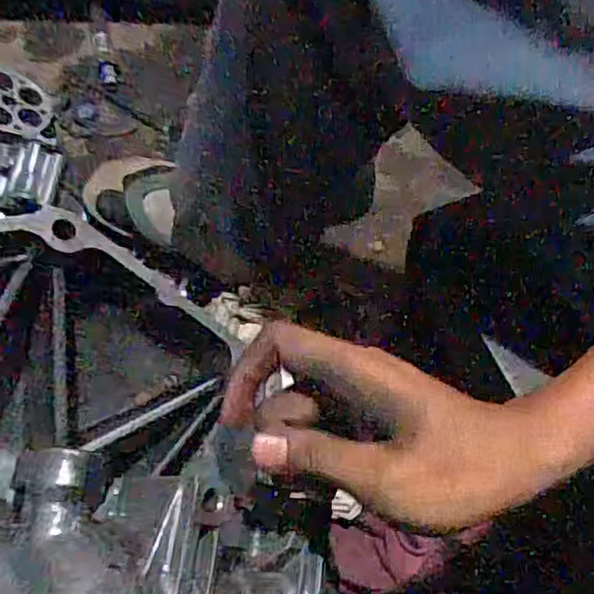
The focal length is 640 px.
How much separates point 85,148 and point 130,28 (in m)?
0.219

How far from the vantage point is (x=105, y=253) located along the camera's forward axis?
0.397 meters

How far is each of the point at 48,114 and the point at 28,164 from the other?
152 mm

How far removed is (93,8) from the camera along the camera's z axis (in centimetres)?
89.9

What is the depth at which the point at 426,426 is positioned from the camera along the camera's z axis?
0.253 meters

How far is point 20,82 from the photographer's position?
0.803 meters

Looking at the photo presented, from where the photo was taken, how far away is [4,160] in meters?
0.736

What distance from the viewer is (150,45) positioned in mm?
914

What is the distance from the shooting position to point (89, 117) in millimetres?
817

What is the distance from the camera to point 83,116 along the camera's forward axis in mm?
816

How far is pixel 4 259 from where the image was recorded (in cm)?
38.0

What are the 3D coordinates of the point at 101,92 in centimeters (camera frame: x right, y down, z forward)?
(-22.5, -24.7, 84.2)

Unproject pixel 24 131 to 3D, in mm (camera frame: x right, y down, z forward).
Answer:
(-292, -182, 786)

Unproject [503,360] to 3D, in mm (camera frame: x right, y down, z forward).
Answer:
(163, 50, 472)
